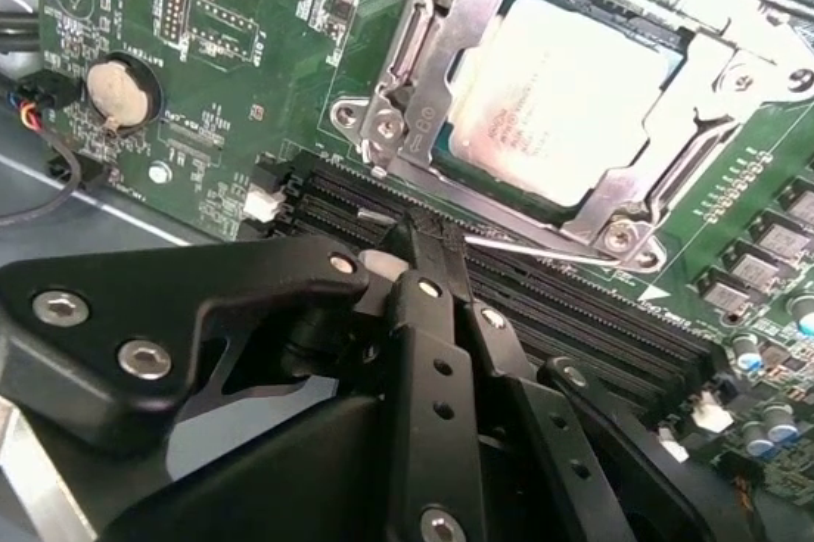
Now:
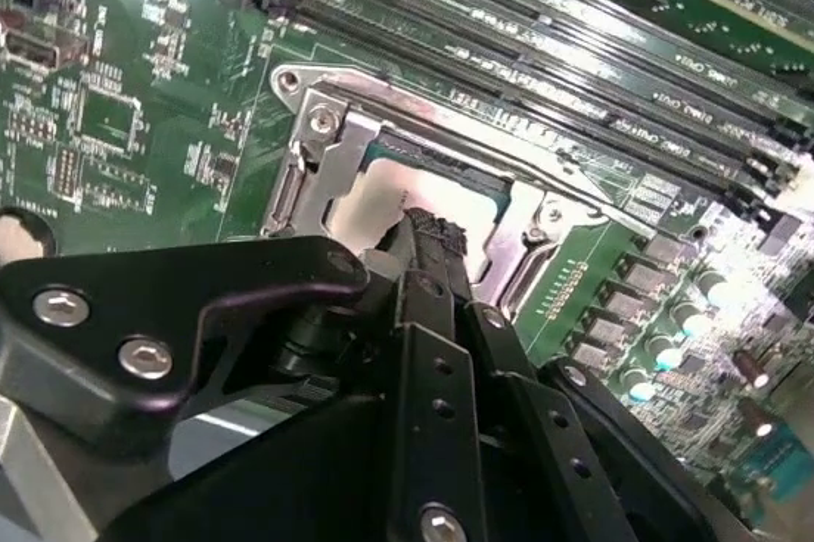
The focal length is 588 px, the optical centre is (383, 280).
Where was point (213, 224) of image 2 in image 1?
[323, 81]
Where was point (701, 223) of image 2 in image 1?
out of view
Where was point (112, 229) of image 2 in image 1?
[218, 82]
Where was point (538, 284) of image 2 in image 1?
[702, 177]
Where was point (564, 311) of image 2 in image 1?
[728, 214]
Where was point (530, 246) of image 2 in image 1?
[700, 126]
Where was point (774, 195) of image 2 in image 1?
out of view
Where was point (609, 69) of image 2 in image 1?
out of view
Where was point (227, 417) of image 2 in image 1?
hidden
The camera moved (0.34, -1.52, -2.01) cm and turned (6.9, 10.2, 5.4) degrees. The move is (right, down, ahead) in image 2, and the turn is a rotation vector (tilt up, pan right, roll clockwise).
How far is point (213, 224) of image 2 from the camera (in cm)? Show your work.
In image 1: (323, 81)
Lens distortion: small
Without the rotation = (323, 81) rotated by (-6.9, -10.2, -5.4) degrees = (202, 163)
Parallax in y = 163 - 224 = -61 px
Pixels from centre = 163 - 280 = -117 px
Depth = (focal length · move down - pixels from centre · move ahead) / parallax = (588 · (-1.52) - (-117) · (-2.01)) / (-61) = (-893.76 - 235.17) / (-61) = -1128.93 / (-61) = 18.5 cm
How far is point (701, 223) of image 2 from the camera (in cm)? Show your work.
In image 1: out of view, so can't triangulate
Estimated depth ≈ 17.0 cm
